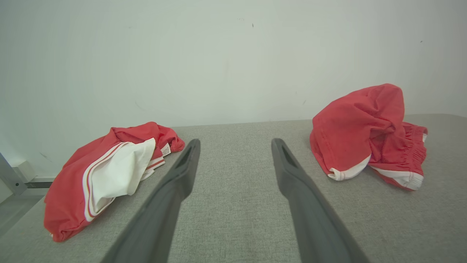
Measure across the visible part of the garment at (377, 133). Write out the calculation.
Actual size ≈ 19.2 cm
Endpoints: (313, 125), (424, 140)
Size in the image = sqrt((424 - 313)^2 + (140 - 125)^2) = 112 px
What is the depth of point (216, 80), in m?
0.591
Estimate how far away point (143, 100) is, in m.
0.612
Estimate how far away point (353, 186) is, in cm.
25.7
